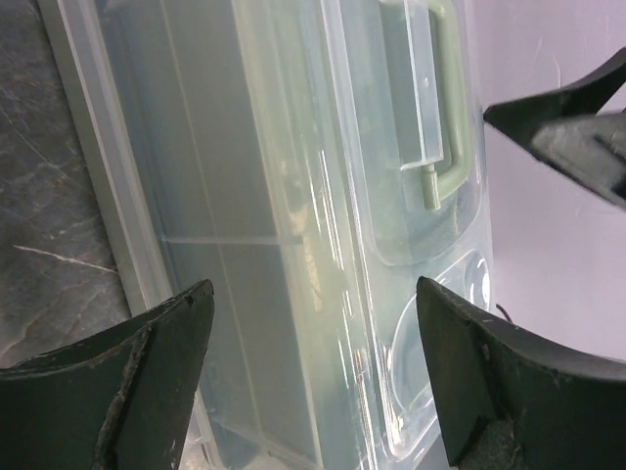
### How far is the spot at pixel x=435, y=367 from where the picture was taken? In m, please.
It's roughly 0.120 m from the lens.

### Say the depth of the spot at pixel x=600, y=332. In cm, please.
77.2 cm, roughly.

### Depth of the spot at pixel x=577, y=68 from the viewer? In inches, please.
Depth: 25.9 in.

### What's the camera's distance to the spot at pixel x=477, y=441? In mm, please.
Roughly 90 mm from the viewpoint.

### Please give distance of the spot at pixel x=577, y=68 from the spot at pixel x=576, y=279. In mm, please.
Just about 402 mm.

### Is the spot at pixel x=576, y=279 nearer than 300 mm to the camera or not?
nope

